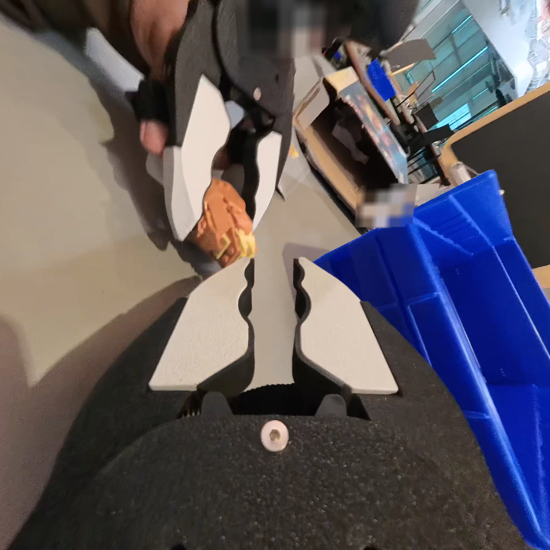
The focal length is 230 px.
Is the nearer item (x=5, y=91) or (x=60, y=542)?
(x=60, y=542)

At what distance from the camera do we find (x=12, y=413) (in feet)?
0.340

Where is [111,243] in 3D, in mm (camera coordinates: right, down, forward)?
(-110, -21, 154)

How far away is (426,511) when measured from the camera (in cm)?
4.1

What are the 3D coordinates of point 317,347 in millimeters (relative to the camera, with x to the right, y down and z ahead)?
(14, 24, 75)

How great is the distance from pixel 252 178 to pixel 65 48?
0.178m

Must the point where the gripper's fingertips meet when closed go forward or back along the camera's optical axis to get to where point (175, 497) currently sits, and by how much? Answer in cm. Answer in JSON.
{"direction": "back", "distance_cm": 10.3}

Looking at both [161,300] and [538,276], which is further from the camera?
[538,276]

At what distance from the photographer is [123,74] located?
209 millimetres

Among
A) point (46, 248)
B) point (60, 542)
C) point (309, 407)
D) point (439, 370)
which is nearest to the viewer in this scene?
point (60, 542)

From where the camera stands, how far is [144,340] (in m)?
0.075

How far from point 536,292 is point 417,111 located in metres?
5.688

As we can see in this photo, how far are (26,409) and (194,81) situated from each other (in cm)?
18.1

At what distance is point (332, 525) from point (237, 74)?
0.189 metres

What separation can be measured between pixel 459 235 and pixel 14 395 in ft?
1.202

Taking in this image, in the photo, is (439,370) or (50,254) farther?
(439,370)

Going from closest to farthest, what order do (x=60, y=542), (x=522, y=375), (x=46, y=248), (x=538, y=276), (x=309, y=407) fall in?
(x=60, y=542) → (x=46, y=248) → (x=309, y=407) → (x=522, y=375) → (x=538, y=276)

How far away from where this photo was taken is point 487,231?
266 mm

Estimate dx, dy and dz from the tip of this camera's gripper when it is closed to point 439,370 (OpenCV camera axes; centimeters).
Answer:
(11.2, 7.3, 1.2)

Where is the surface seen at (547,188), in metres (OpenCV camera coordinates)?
(0.474, -0.150, 0.402)

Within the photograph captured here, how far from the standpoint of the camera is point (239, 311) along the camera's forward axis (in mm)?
88

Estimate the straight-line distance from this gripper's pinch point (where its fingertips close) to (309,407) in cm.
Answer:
12.4

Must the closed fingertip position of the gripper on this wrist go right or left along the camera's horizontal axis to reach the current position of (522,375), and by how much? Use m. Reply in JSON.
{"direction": "right", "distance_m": 0.342}

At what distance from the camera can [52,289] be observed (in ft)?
0.417

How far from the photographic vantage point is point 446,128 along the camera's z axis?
10.791 ft

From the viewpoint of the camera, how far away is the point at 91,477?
1.82 inches

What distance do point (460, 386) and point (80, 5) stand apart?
35.0cm
